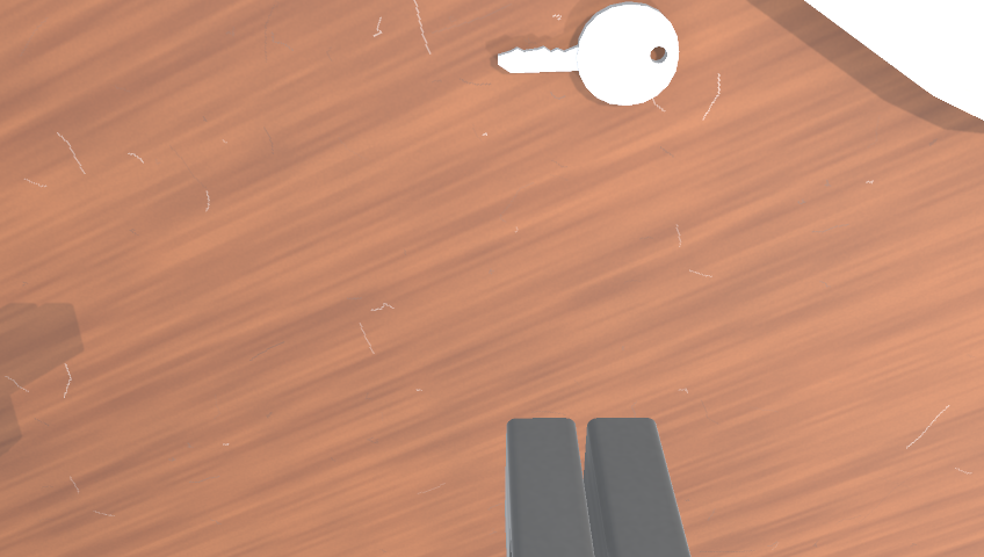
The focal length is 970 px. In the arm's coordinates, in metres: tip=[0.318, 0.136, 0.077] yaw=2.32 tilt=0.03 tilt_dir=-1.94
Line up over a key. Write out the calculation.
Key: pixel (610, 55)
Spot straight below the gripper: (528, 70)
Error right in the picture ≈ 0.019 m
Error up in the picture ≈ 0.004 m
Picture right, in the arm's axes = (cos(yaw), sin(yaw)) = (cos(2.32), sin(2.32)) = (-0.681, 0.732)
Picture up, in the arm's axes = (-sin(yaw), cos(yaw)) = (-0.732, -0.681)
Move = error right × picture right + error up × picture up = 0.019 × (-0.681, 0.732) + 0.004 × (-0.732, -0.681) = (-0.016, 0.011) m
Target = tip + move = (0.318, 0.136) + (-0.016, 0.011) = (0.302, 0.147) m
Distance to move = √((-0.016)² + 0.011²) = 0.019 m
Lined up before moving (within 0.02 m)? 0.019 < 0.02, so yes
